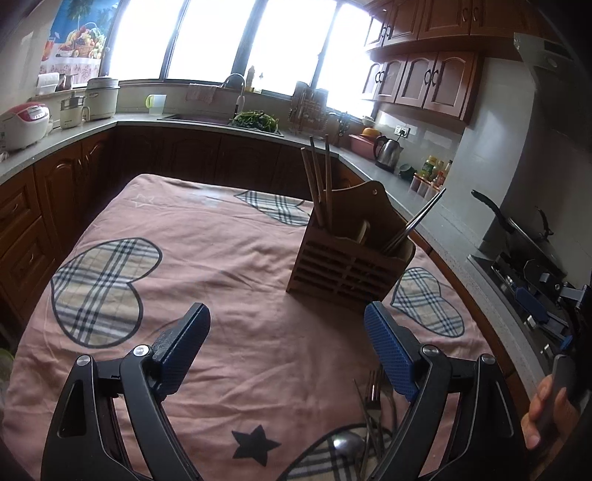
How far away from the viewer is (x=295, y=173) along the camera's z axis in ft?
4.421

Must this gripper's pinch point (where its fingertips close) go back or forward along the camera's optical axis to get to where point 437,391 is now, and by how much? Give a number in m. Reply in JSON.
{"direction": "back", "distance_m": 0.082}

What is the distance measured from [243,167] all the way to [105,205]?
0.934 meters

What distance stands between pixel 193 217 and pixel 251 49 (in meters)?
1.854

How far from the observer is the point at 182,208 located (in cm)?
43.8

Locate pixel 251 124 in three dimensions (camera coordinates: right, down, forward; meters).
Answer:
(-0.211, -0.751, 1.308)

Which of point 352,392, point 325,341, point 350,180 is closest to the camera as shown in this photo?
point 352,392

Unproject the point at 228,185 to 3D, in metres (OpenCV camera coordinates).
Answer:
(-0.348, -0.354, 1.343)

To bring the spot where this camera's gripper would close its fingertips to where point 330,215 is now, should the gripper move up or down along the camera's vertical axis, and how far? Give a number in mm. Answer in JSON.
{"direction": "up", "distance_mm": 70}

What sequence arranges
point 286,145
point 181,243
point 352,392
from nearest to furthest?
point 352,392, point 181,243, point 286,145

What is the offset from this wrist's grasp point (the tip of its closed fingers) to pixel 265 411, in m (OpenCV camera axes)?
(-0.019, 0.131, 0.049)

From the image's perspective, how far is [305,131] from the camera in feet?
5.090

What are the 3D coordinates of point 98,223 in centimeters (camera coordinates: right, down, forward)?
(-35.0, -3.7, 32.2)

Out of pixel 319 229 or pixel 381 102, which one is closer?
pixel 319 229

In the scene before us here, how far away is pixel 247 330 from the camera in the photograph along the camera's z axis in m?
0.256

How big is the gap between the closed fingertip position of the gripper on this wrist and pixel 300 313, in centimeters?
18.4

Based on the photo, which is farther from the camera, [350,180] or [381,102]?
[381,102]

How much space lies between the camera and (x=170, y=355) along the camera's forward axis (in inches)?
2.72

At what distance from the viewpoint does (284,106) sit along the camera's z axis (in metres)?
1.547

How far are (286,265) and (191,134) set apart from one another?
1.114m

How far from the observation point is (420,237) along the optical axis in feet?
2.072

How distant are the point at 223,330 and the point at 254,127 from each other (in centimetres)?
134.5

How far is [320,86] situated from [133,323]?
6.932ft

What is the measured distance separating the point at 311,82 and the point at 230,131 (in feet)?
3.451

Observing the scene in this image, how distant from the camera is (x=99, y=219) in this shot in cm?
33.3

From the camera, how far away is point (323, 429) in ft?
0.568

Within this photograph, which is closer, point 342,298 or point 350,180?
point 342,298
